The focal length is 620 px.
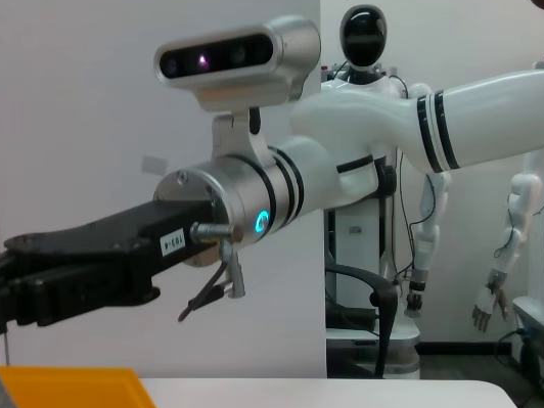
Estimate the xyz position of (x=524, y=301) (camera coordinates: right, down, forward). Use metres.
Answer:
(1.074, 0.417, 2.725)

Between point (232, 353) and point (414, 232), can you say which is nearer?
point (232, 353)

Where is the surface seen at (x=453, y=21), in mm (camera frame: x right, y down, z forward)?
(729, -733, 2584)

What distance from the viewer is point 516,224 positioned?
2.351m

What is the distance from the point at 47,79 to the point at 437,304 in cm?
236.9

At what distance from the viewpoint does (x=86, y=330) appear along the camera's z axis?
2.519 feet

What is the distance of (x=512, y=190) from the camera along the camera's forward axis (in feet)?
7.782

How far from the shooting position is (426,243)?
2.289m

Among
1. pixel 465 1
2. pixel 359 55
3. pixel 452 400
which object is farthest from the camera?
pixel 465 1

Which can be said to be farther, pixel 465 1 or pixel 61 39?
pixel 465 1

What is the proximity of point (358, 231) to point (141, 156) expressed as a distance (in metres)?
1.835

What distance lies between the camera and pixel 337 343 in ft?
7.748

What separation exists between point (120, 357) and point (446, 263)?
221.1cm

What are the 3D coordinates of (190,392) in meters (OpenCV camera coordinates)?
(-0.094, 0.218, 0.713)

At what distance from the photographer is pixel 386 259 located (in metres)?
2.567

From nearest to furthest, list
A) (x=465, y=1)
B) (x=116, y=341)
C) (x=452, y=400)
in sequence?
1. (x=452, y=400)
2. (x=116, y=341)
3. (x=465, y=1)

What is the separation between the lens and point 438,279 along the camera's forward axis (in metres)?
2.779

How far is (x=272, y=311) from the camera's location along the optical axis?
0.764m

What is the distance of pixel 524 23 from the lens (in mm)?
2589

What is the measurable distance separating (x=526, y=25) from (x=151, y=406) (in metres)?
2.549

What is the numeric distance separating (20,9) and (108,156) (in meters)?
0.195

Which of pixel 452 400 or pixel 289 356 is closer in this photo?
pixel 452 400

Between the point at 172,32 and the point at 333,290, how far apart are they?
199.5 cm
